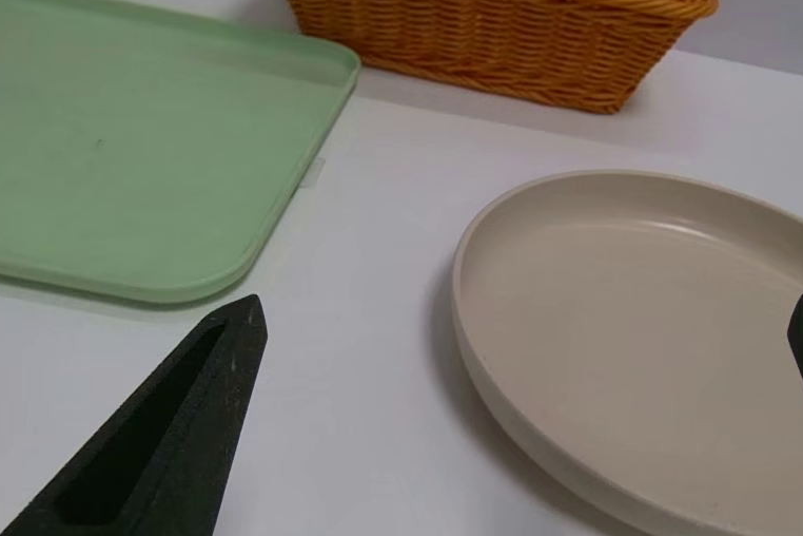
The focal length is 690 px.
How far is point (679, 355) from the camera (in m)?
0.289
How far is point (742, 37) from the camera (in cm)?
58.0
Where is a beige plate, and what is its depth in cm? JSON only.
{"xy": [631, 274], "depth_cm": 32.3}
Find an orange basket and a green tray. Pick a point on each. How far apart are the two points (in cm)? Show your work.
Orange basket: at (509, 29), depth ≈ 42.4 cm
Green tray: at (55, 137), depth ≈ 34.5 cm
Offset in the image plane ≈ 25.2 cm
Depth offset = 42.4 − 34.5 = 7.9 cm
Total distance = √(offset in the image plane² + depth offset²) = √(25.2² + 7.9²) = 26.4 cm
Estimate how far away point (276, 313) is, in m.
0.278
